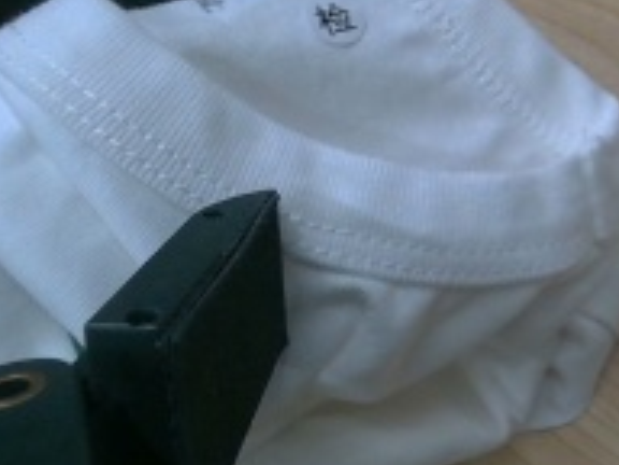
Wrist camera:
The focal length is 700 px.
- For this image, determine the depth of point <88, 172>. Reply in plain English.
- About 11.7 centimetres.
- Calculate the distance from point <265, 305> to point <581, 311>. Reply in plain English.
- Roughly 7.7 centimetres in a straight line.
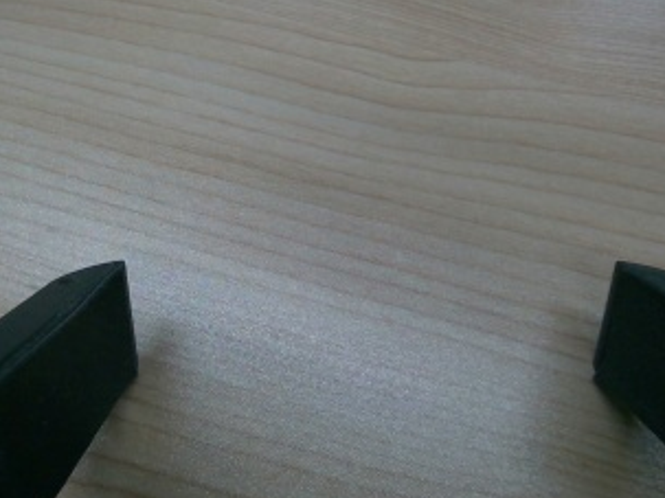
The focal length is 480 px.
- For this image, determine the depth of point <363, 23>. Reply in plain English.
- About 14.2 centimetres.
- Calculate the distance from point <292, 306> to point <207, 99>. Reply in plain English.
- Roughly 6.4 centimetres in a straight line.
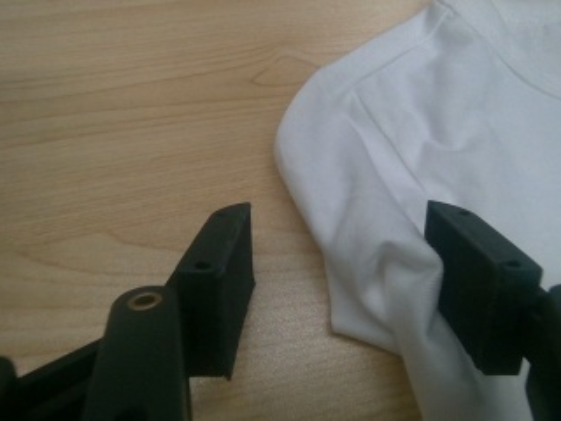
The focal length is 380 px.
- For this image, determine the depth of point <167, 127>. Reply in plain English.
- About 13.3 centimetres.
- Calculate the distance from point <167, 127> to point <56, 120>. Reply in plain English.
- Roughly 3.8 centimetres in a straight line.
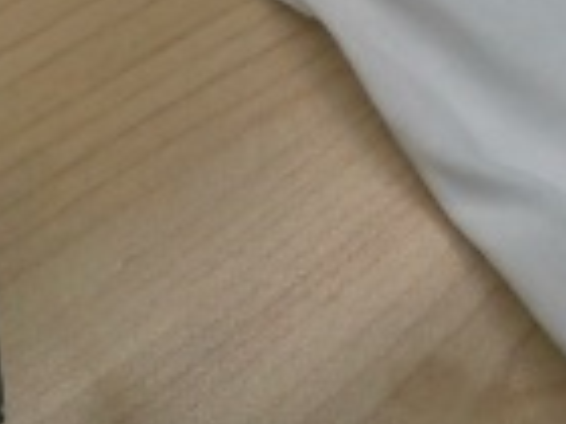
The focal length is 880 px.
- For this image, determine the depth of point <406, 244>. Reply in plain English.
- About 13.6 centimetres.
- Calculate the distance from point <74, 119> to point <406, 244>. Reply in plain English.
- Roughly 5.8 centimetres in a straight line.
